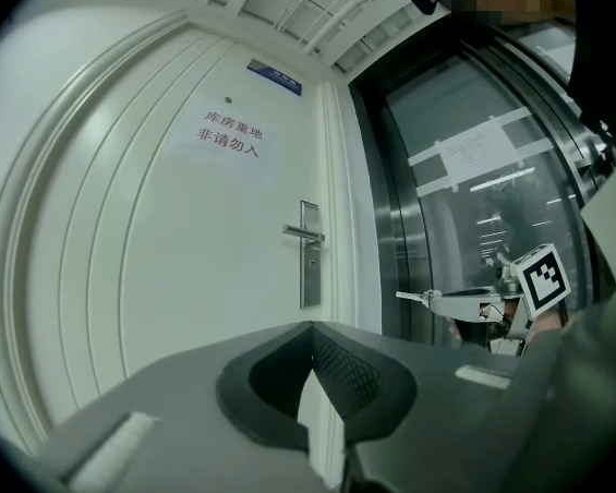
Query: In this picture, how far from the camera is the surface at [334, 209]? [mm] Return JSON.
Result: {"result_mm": 565}
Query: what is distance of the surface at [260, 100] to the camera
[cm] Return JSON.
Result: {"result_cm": 49.5}
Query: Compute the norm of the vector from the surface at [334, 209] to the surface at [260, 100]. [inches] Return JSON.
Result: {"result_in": 20.4}
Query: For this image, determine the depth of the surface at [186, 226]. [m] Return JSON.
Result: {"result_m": 0.327}
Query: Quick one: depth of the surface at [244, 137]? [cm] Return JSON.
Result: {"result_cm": 44.0}
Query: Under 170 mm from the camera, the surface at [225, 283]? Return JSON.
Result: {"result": false}
